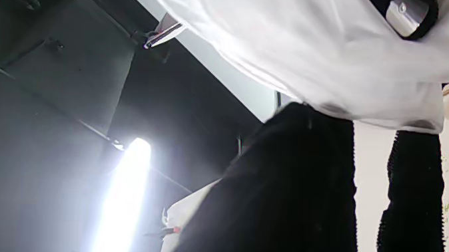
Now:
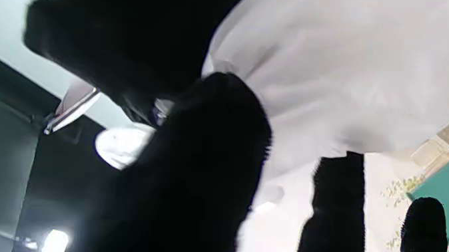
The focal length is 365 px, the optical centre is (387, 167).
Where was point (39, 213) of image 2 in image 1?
[128, 120]
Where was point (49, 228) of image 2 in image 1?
[134, 135]
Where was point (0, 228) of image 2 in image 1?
[95, 127]
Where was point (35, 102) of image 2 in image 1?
[136, 19]
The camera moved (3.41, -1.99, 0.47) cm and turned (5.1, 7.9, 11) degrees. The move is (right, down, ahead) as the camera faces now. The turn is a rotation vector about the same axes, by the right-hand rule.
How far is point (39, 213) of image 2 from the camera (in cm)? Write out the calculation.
Same point in image 1: (128, 120)
Lens distortion: too large to triangulate
Depth ≈ 258.7 cm
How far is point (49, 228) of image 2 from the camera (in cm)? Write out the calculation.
Same point in image 1: (134, 135)
Lens distortion: too large to triangulate
Depth ≈ 258.6 cm
